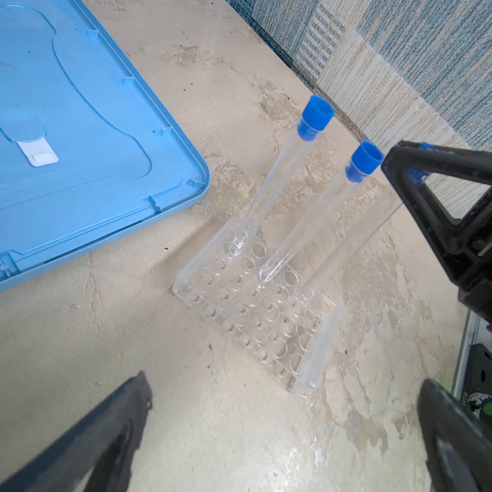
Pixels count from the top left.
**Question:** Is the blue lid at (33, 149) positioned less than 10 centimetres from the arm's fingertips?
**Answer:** No.

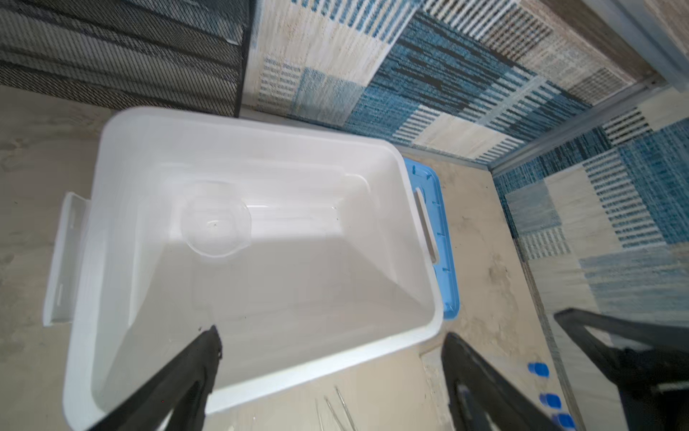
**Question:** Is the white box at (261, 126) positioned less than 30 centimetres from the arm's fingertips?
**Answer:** Yes.

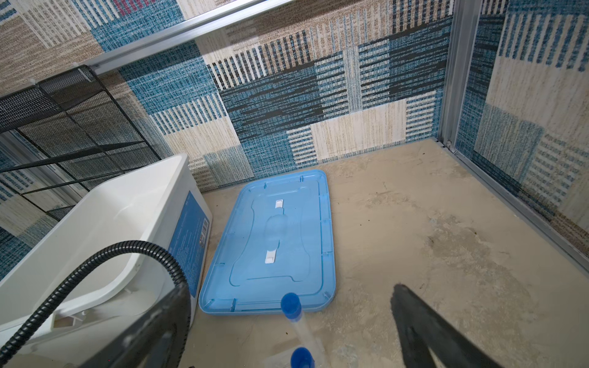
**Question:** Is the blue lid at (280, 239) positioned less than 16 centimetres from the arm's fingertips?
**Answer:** No.

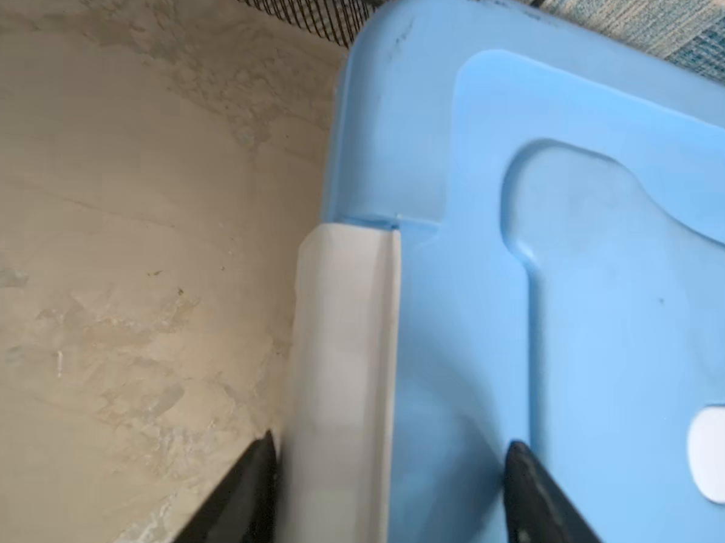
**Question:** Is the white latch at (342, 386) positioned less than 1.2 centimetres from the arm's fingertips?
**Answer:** No.

